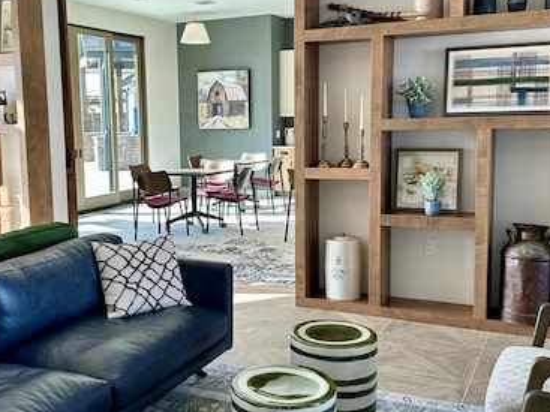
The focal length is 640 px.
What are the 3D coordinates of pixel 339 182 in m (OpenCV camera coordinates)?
(0.45, -0.17, 4.57)

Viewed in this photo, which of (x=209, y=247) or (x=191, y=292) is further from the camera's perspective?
(x=209, y=247)

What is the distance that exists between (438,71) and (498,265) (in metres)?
1.31

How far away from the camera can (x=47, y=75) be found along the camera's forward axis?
539cm

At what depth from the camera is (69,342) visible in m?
2.54

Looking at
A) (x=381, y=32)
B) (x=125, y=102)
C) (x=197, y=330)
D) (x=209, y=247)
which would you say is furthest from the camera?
(x=125, y=102)

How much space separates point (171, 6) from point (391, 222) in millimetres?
6465

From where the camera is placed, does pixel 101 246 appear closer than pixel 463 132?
Yes

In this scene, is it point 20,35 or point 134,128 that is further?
point 134,128

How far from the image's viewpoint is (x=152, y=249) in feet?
10.1

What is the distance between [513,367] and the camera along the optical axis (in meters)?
2.32

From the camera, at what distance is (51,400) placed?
80.7 inches

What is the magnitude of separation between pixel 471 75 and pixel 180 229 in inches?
169

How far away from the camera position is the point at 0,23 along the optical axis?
17.6ft

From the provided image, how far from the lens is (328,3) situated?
4.41 m

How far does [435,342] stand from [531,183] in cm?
117

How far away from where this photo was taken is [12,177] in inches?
222

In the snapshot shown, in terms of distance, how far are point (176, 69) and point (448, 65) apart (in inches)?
302

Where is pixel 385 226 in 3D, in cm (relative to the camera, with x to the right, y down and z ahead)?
(72, 14, 426)

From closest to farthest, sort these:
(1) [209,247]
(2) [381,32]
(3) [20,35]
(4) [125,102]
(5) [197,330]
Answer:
(5) [197,330] < (2) [381,32] < (3) [20,35] < (1) [209,247] < (4) [125,102]

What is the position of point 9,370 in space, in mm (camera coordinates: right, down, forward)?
(-981, 610, 2292)

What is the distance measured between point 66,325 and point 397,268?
2.48 m

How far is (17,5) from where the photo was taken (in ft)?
16.4
